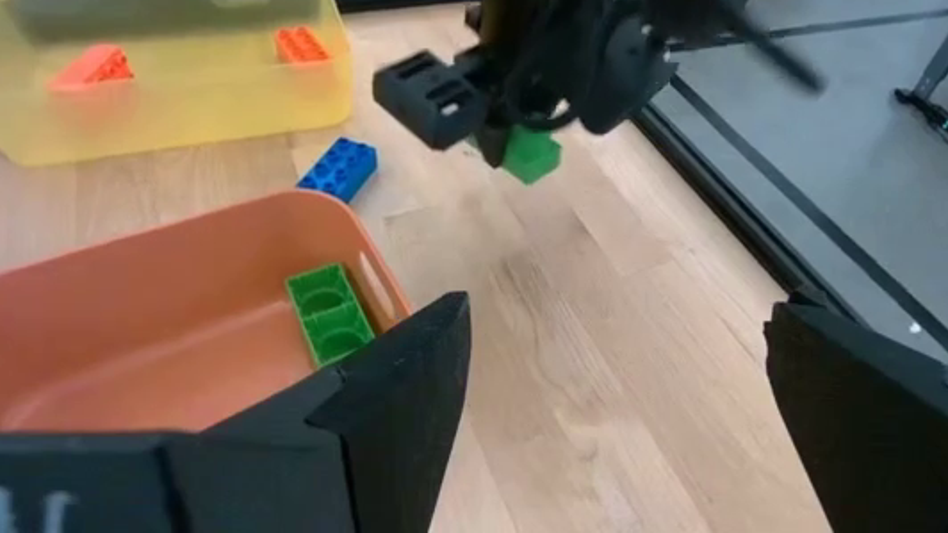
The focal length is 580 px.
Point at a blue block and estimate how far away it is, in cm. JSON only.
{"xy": [344, 168], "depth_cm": 42.0}
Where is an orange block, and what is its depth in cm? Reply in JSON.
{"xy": [289, 43], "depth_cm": 52.4}
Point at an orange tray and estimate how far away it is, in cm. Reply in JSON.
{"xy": [147, 337], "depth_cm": 31.0}
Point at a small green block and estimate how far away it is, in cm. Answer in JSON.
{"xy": [332, 318], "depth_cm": 31.1}
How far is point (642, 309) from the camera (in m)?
0.398
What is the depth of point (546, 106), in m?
0.319
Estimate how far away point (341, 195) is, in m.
0.411
